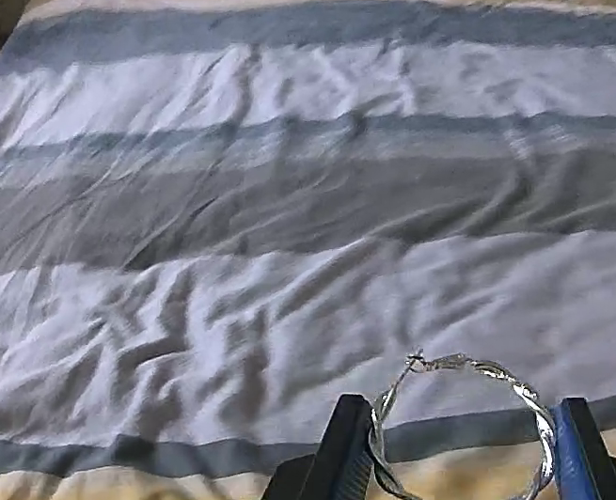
**quick q: the spot at pixel 99,294 under 70 centimetres from the cam? Yes or no?**
yes

**If you stretched a string from the spot at pixel 99,294 straight to the spot at pixel 27,451, how long would it be, in cm? No need to be exact. Spell it out.**
fifteen centimetres

**Let me know the depth of the spot at pixel 27,451. Measure in cm. No need to be exact. Spell it out.**
thirty-two centimetres

**In this picture, how far from the camera is the spot at pixel 484,84, in cm? No need to be exact. Spell it out.**
seventy-seven centimetres

**Please determine how far apart the spot at pixel 228,213 and the spot at pixel 473,132 are. Measure in cm. No need to be exact. Spell it out.**
thirty centimetres

**Straight-line distance, the spot at pixel 574,306 to the spot at pixel 66,240, in cm? No need to be exact. Spell it out.**
forty-four centimetres

